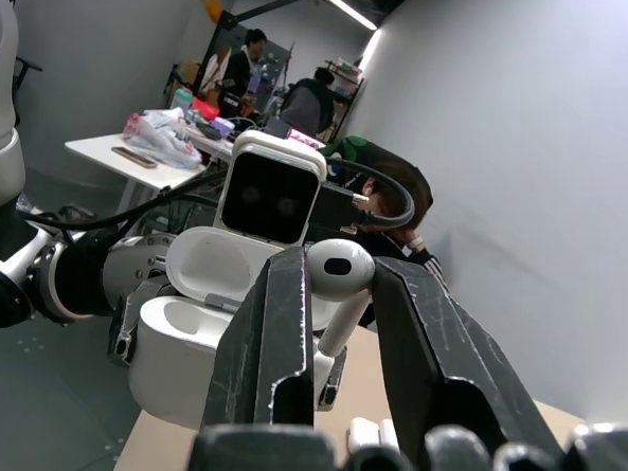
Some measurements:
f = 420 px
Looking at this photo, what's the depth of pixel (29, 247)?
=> 286 mm
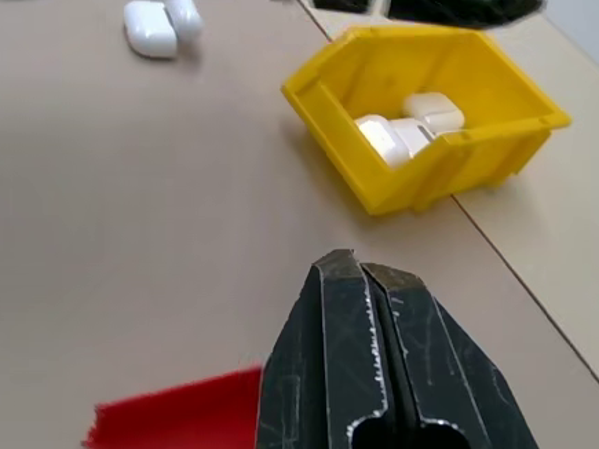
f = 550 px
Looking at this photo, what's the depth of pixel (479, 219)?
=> 394 mm
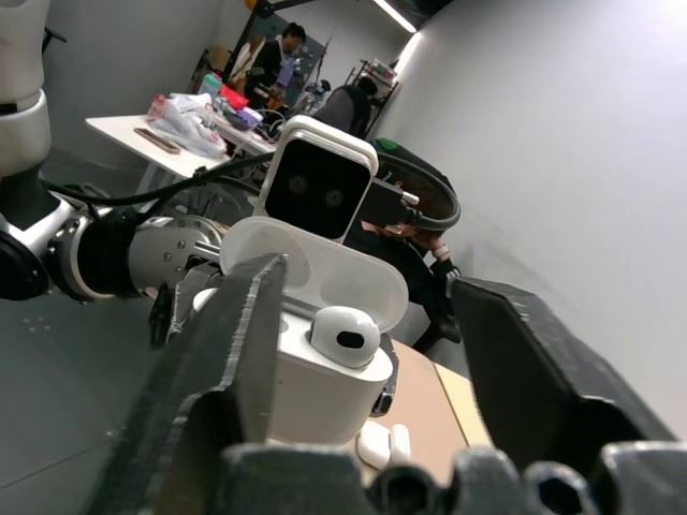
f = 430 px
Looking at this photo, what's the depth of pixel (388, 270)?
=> 179 mm
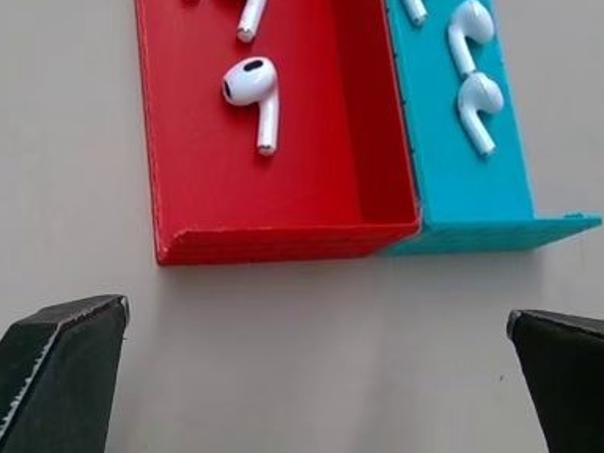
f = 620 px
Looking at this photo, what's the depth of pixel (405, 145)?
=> 190 mm
